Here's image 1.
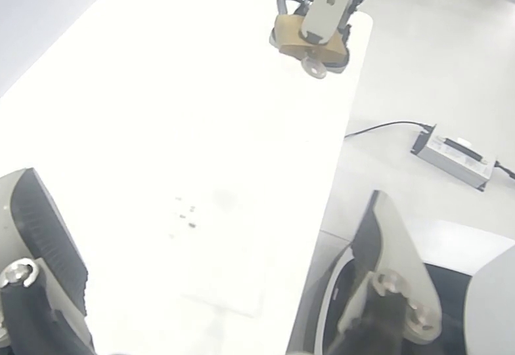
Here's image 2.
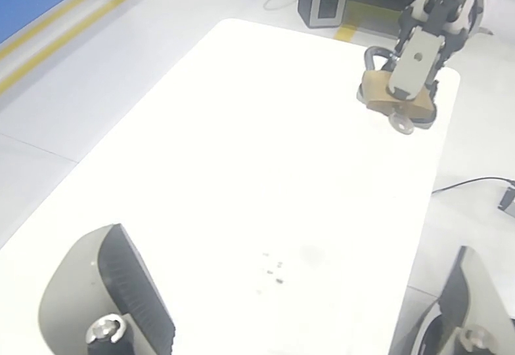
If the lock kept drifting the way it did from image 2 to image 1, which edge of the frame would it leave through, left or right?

left

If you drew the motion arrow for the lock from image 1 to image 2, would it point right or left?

right

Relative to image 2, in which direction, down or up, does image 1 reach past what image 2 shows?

down

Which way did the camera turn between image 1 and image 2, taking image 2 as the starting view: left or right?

right

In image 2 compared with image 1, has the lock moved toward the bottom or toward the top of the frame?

toward the bottom

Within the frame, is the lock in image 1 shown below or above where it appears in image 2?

above

